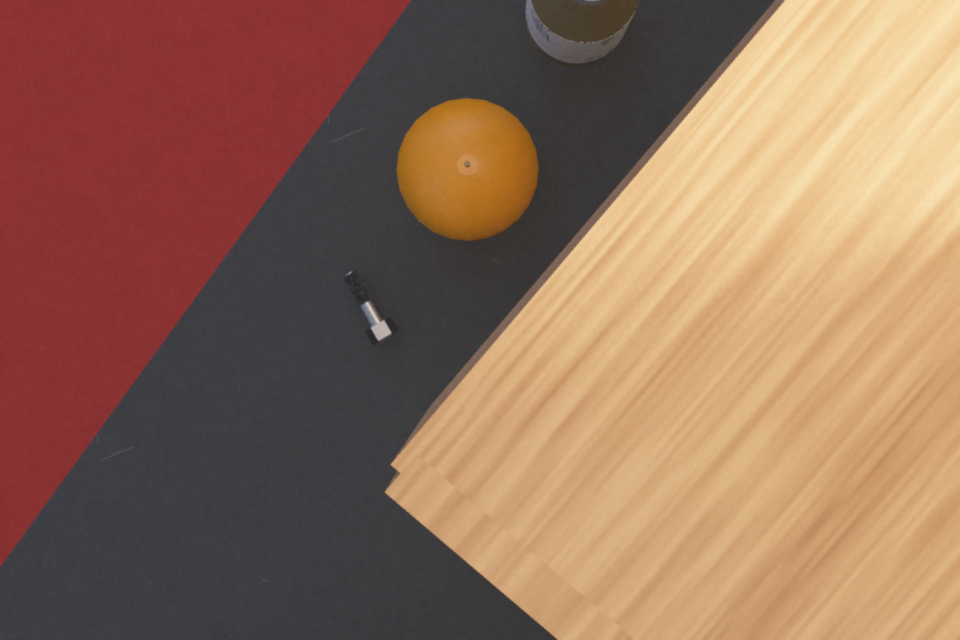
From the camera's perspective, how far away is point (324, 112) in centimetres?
195.3

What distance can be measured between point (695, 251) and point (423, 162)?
0.446 metres

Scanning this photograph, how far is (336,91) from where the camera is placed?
1954 mm

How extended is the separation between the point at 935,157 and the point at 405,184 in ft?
1.548

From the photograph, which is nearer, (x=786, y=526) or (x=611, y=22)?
(x=786, y=526)

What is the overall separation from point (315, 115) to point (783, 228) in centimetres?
138.2

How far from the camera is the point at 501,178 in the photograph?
1031mm

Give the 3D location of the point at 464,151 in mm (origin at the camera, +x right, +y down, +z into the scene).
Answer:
(-7, -76, 1028)

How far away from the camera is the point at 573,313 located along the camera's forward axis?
1.962ft

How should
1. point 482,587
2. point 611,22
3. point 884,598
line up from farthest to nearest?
point 482,587, point 611,22, point 884,598

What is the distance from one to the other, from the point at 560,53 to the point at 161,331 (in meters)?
0.965

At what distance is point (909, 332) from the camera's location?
1.962 ft

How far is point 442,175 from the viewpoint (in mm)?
1029

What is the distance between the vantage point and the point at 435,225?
1.045 metres

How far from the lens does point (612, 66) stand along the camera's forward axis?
1089 millimetres

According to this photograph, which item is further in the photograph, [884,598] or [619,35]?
[619,35]

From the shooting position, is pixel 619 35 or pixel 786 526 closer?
pixel 786 526

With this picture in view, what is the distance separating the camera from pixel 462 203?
40.60 inches

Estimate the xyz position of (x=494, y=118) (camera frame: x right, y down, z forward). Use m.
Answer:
(0.007, -0.092, 1.037)

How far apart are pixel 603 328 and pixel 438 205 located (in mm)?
443

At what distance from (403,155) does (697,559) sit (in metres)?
0.477

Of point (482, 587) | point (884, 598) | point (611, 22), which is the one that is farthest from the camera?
point (482, 587)

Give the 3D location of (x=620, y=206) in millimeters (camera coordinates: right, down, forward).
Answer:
(37, -30, 598)
